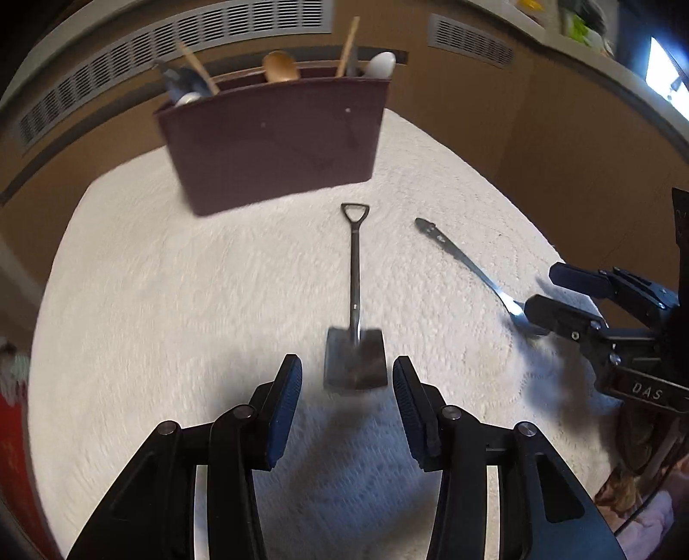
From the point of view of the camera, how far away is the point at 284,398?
87 millimetres

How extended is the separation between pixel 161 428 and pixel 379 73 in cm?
25.4

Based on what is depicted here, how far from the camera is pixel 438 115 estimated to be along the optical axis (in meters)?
0.468

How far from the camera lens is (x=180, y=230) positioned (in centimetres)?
19.4

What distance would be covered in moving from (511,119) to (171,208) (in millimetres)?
818

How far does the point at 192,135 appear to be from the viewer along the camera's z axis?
0.450 feet

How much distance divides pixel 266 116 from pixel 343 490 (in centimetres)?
23.2

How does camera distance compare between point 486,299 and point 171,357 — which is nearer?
point 171,357

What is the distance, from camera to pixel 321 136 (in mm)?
181

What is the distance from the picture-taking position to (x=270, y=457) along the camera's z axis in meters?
0.064

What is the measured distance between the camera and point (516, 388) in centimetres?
13.5

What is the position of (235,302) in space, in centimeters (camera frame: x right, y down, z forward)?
(-7.1, 0.7, 16.0)

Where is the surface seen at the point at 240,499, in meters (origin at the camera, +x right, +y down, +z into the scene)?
(-0.024, 0.047, 0.043)

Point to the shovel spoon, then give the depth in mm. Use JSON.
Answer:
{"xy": [355, 297], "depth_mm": 168}

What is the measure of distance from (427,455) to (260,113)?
20.7 cm

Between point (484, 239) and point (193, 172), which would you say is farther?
point (484, 239)

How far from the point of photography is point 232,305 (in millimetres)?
159

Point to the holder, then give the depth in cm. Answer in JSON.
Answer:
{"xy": [276, 142], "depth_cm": 17.2}

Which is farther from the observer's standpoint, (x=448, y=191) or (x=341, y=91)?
(x=448, y=191)
